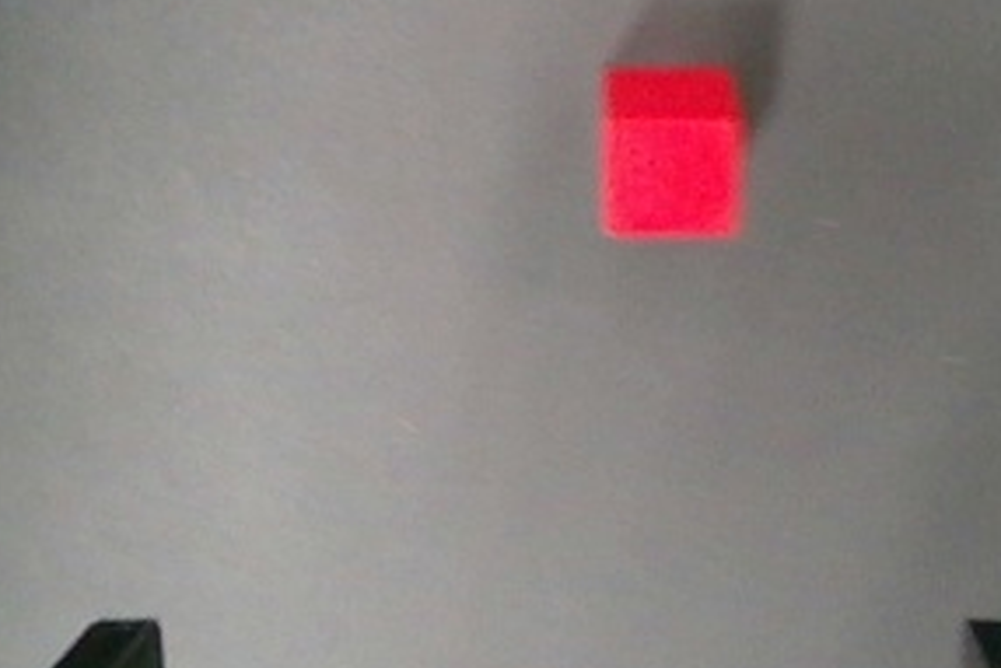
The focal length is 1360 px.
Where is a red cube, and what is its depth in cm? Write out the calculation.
Location: (673, 127)
Endpoints: (603, 152), (743, 152)
Span in pixels = 743 - 603 = 140 px
Real span ≈ 3.5 cm
Distance from the camera = focal length × real span / span in pixels = 1360 × 3.5 / 140 = 34.0 cm
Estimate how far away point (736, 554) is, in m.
0.463
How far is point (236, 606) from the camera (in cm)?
47.1
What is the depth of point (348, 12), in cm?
37.2
